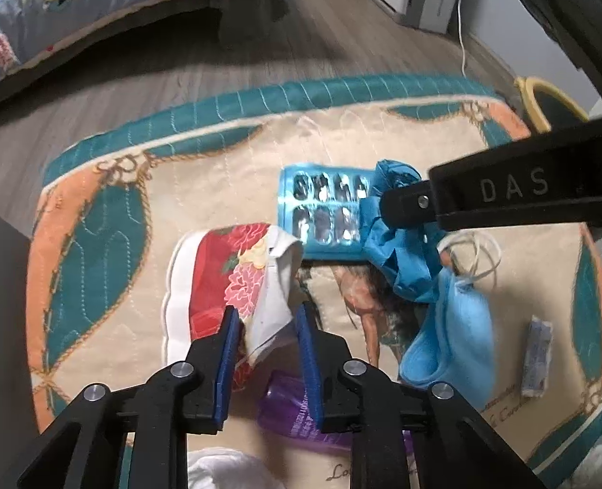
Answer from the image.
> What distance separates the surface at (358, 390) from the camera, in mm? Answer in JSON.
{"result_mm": 72}
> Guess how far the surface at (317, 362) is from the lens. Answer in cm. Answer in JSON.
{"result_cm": 8.3}
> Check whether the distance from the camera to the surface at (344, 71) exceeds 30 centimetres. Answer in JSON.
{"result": true}
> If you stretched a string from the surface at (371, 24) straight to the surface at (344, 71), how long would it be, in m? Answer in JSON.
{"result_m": 0.417}
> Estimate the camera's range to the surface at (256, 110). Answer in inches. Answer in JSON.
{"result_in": 8.3}
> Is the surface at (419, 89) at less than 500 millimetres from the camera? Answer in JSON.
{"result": true}
